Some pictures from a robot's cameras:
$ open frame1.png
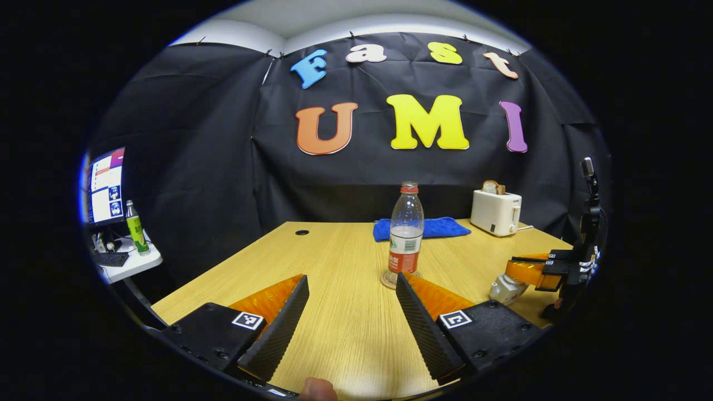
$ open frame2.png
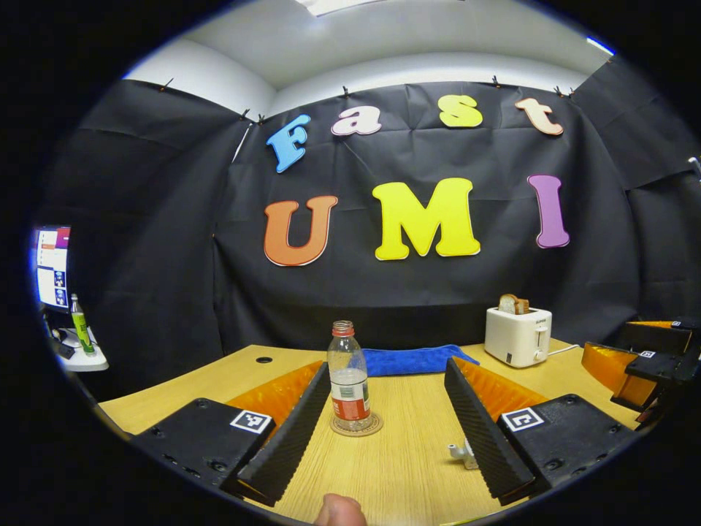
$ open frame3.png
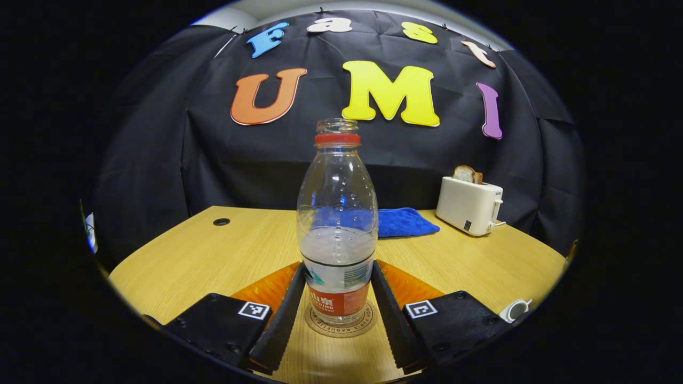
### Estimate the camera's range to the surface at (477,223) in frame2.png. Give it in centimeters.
62.3 centimetres

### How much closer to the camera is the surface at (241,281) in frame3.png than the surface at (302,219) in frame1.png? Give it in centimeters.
60.1 centimetres

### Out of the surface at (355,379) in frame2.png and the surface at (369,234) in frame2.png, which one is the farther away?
the surface at (369,234) in frame2.png

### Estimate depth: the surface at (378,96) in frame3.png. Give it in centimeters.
44.7 centimetres

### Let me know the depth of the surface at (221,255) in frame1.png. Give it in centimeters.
57.5 centimetres

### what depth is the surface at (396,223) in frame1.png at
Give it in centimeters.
28.2 centimetres

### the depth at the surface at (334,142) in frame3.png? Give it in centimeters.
10.0 centimetres

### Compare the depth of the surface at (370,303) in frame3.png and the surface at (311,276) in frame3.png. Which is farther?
the surface at (370,303) in frame3.png

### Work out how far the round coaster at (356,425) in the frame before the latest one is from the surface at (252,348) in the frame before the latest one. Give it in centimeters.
58.0 centimetres

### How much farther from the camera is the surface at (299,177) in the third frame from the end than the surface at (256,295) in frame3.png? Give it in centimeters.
65.0 centimetres

